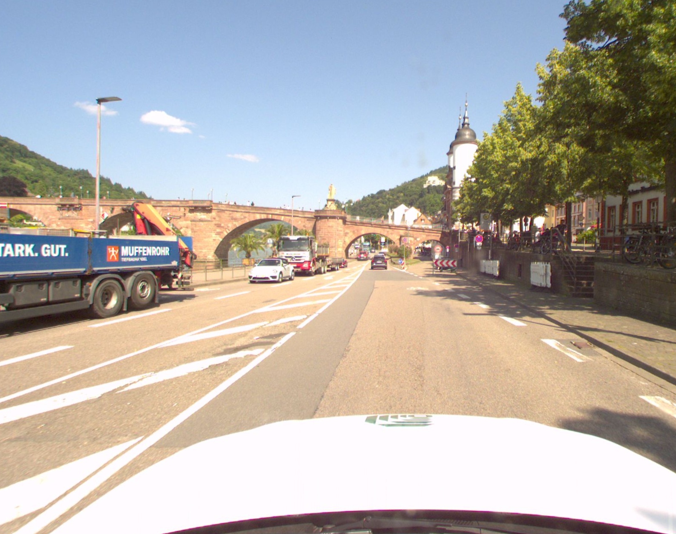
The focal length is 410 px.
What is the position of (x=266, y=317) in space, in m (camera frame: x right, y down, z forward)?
(-1.63, 1.20, 10.41)

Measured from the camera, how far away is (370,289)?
17952 mm

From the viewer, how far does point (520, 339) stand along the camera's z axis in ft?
22.4

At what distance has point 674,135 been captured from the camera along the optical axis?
7.62 meters

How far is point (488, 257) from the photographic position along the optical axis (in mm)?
29558

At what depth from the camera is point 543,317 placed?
357 inches

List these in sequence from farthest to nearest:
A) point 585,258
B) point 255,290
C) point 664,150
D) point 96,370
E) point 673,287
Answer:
point 255,290 → point 585,258 → point 664,150 → point 673,287 → point 96,370

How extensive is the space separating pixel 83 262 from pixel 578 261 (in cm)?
1535

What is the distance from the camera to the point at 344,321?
31.1ft

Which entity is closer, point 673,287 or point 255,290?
point 673,287

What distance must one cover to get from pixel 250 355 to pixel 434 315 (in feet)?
16.3

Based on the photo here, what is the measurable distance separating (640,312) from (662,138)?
148 inches

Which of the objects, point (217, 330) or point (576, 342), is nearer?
point (576, 342)

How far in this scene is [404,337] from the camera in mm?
7512

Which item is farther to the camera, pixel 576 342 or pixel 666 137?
pixel 666 137

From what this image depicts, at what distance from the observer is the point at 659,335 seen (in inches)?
243

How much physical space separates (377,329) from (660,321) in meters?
5.49

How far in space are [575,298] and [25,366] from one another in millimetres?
12670

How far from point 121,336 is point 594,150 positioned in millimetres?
13283

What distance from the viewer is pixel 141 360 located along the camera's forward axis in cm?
655

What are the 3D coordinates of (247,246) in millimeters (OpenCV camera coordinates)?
(-11508, -2687, 56911)

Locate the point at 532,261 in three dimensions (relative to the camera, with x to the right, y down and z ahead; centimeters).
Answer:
(812, -21, 1625)

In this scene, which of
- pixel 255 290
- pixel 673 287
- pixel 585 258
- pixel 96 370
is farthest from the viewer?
pixel 255 290
